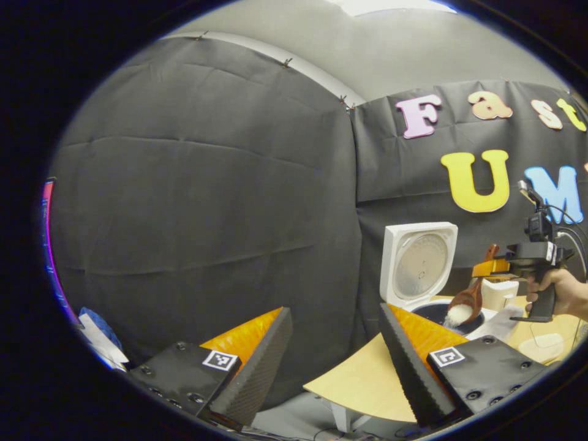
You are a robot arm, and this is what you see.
* **distance from the open rice cooker @ (431, 309) to the spot at (188, 114):** 42 in
* **d(the spot at (420, 217), the spot at (308, 210)):** 23 in
* **the spot at (367, 228) or the open rice cooker @ (431, 309) nearer camera:** The open rice cooker @ (431, 309)
* **nearer to lens (the spot at (188, 114) / the spot at (420, 217)):** The spot at (188, 114)
* **the spot at (308, 210) distance from lens:** 34 in
* **the spot at (394, 179) distance to camera:** 38 in
